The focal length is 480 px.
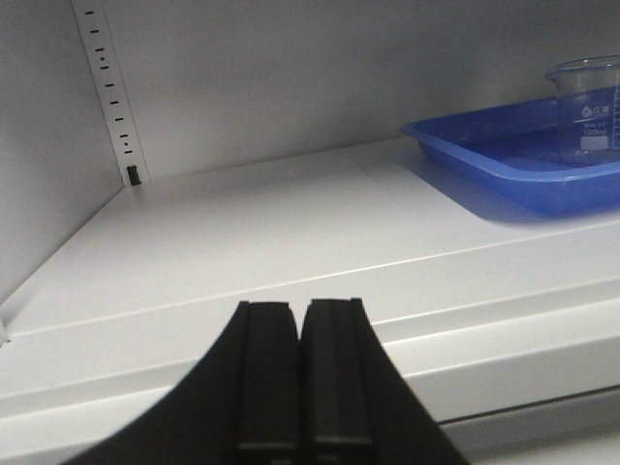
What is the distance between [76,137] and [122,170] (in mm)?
116

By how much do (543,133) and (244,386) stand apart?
49.9cm

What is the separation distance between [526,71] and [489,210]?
38.2 cm

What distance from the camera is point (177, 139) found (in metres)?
0.582

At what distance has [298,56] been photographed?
568 mm

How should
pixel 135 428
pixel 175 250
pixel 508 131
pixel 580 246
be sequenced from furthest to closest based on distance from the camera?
pixel 508 131, pixel 175 250, pixel 580 246, pixel 135 428

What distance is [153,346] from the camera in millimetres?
230

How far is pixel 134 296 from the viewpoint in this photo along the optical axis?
28.3 cm

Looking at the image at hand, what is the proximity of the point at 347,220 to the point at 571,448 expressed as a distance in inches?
7.39

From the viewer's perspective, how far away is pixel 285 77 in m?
0.574

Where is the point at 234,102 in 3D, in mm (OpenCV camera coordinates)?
(-77, -132, 576)

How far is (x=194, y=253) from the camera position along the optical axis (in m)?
0.335

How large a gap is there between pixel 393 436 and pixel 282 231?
0.281 metres

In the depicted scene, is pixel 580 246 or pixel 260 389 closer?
pixel 260 389

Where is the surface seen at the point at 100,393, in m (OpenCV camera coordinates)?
(-0.085, 0.077, 0.205)

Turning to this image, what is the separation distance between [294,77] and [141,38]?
0.178 metres

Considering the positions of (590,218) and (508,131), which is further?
(508,131)

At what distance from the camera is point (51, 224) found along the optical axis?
387 mm

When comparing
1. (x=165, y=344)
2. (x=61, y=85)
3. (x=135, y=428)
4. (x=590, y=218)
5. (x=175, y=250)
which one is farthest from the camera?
(x=61, y=85)

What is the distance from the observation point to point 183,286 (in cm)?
28.6

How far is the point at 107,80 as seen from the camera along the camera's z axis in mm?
551

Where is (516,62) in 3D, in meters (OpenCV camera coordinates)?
(0.273, -0.188, 0.607)

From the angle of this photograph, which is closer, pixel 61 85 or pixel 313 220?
pixel 313 220
